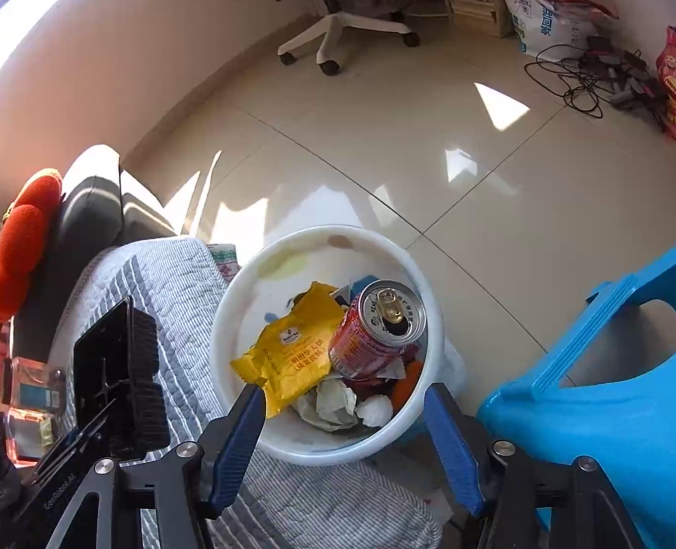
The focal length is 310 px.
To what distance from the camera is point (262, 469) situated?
22.3cm

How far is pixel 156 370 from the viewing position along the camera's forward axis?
0.182 metres

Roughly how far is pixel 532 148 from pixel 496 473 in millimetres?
728

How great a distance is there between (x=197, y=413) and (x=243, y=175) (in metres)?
0.727

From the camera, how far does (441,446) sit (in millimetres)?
90

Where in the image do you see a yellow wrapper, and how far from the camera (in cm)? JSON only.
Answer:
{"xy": [288, 349], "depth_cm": 25.7}

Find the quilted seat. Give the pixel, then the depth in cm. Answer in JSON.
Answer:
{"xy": [294, 507], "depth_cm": 20.2}

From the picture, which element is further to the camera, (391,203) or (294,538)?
(391,203)

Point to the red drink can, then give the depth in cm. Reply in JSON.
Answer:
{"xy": [375, 331], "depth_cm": 18.7}

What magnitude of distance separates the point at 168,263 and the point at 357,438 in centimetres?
33.2

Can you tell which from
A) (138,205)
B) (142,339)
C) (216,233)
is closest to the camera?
(142,339)

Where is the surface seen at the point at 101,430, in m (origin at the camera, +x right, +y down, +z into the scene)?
(-0.165, 0.100, 0.142)

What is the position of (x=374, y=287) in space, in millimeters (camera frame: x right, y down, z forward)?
(24, 9, 205)

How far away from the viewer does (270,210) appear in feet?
2.410

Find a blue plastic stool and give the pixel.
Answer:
(641,408)

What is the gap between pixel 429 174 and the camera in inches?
24.31

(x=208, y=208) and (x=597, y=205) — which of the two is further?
(x=208, y=208)

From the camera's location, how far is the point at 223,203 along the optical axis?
821 millimetres

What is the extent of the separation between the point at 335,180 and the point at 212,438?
67.9 cm

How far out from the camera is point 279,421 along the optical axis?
0.245 metres

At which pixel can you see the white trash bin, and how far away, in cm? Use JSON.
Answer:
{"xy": [404, 422], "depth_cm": 17.3}

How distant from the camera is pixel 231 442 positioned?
3.14 inches
